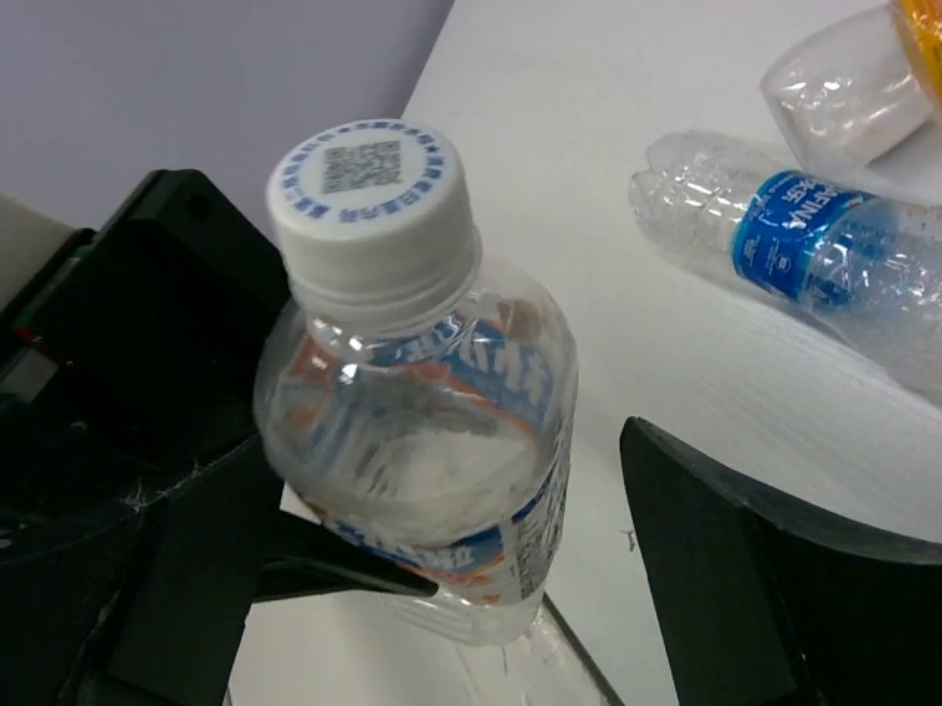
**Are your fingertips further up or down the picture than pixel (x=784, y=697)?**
up

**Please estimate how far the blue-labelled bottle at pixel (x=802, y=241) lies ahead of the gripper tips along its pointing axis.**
~11.1 centimetres

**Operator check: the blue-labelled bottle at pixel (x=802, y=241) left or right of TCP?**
right

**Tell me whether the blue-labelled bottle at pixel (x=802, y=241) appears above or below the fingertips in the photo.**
above

